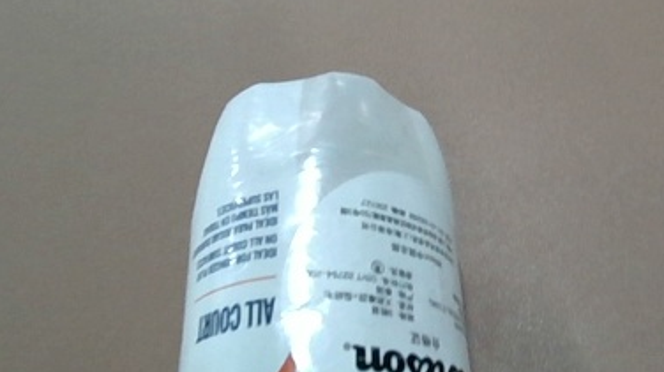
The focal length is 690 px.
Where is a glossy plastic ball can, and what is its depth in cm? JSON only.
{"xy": [332, 360], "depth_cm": 13.6}
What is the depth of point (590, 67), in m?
0.25
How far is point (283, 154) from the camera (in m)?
0.17
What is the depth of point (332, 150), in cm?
16.8
